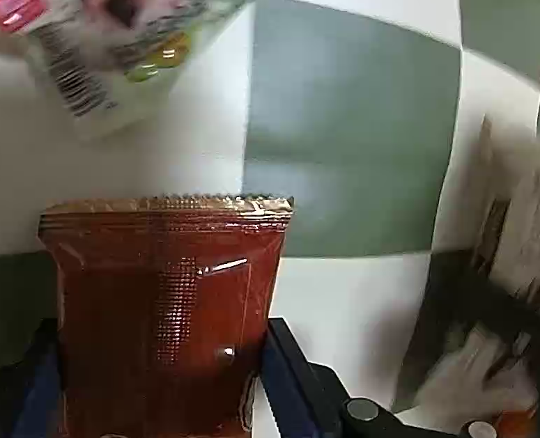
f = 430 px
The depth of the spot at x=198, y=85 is 10.8 cm.
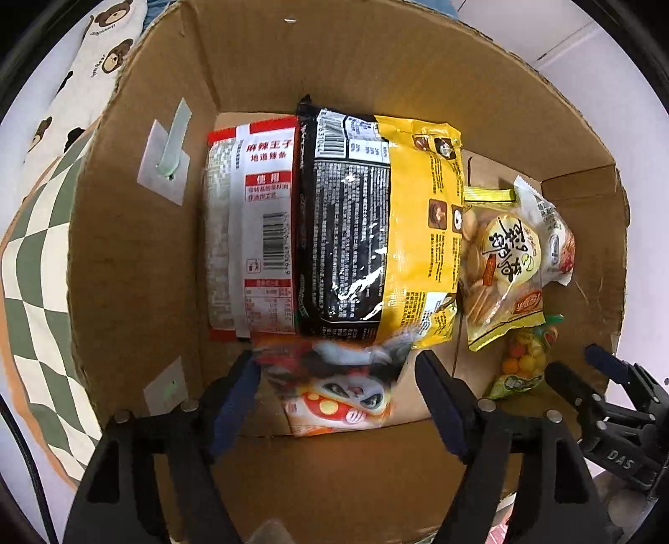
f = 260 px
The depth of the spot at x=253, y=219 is 13.3 cm.
